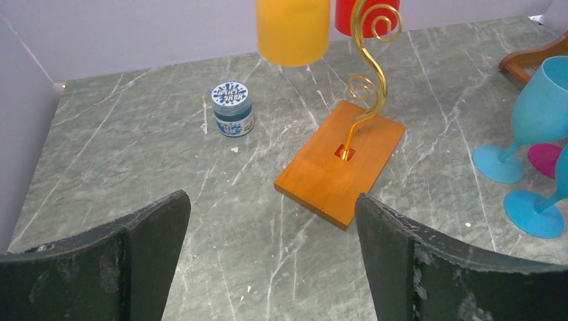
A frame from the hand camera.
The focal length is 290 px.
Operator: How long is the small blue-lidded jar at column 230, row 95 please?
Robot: 8.9 cm.
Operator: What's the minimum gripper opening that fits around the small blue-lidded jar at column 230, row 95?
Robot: 6.0 cm.
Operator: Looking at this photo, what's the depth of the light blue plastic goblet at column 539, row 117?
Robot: 34.6 cm.
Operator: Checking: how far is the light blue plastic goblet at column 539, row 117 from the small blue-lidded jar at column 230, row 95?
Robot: 41.4 cm.
